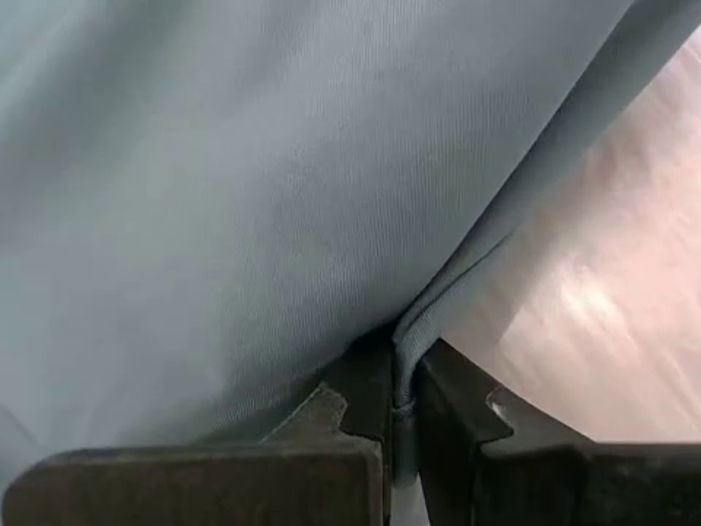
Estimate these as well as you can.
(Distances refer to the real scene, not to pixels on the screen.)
Operator: How far is point column 380, row 25 located from point column 6, row 104?
Robot: Around 4.5 inches.
Operator: Estimate the camera's range to point column 431, row 187.
Robot: Approximately 3.8 inches.
Operator: the depth at point column 380, row 25?
Robot: I'd estimate 4.1 inches.
Operator: depth from camera for point column 307, row 161
Robot: Approximately 4.2 inches.
